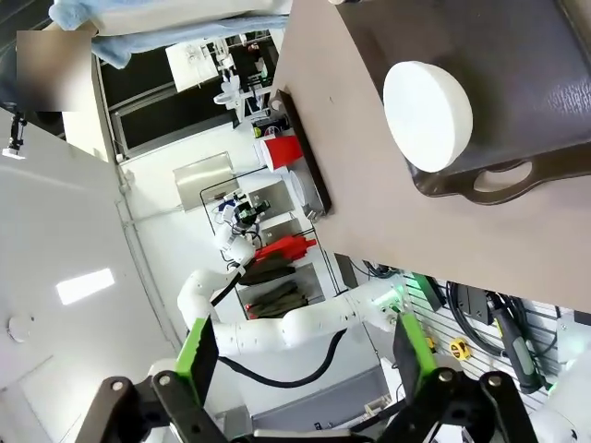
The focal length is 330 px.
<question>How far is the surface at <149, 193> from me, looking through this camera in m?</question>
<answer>4.366 m.</answer>
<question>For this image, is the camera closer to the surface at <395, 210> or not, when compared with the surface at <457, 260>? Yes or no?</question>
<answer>No.</answer>
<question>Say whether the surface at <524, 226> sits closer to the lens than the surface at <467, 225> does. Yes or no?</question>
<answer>Yes.</answer>
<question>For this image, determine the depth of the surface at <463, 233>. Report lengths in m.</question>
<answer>0.387 m.</answer>
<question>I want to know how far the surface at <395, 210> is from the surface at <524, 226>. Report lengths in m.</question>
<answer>0.282 m.</answer>
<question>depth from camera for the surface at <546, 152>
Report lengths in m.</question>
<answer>0.217 m.</answer>
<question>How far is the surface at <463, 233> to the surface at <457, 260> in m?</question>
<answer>0.049 m.</answer>
